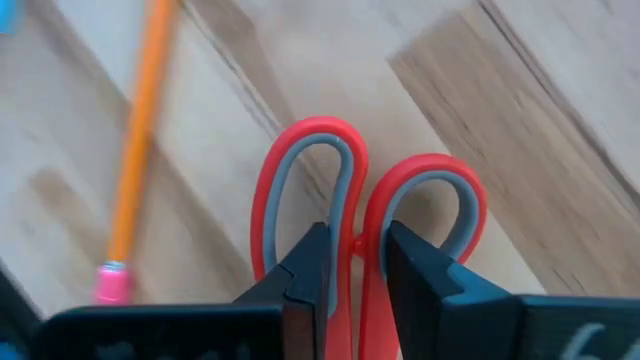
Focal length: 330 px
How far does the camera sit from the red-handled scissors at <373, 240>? 103 mm
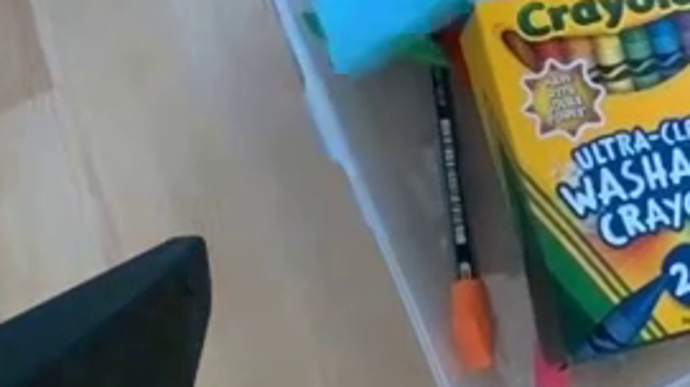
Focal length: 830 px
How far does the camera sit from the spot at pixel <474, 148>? 261 mm
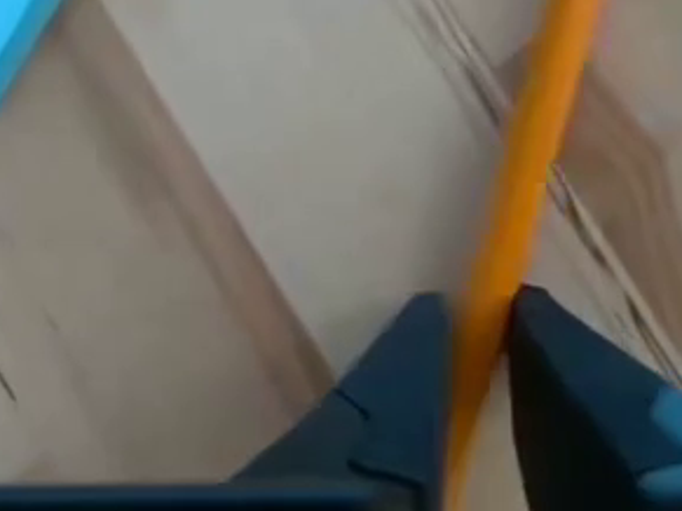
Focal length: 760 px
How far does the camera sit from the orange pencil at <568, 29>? 96 mm
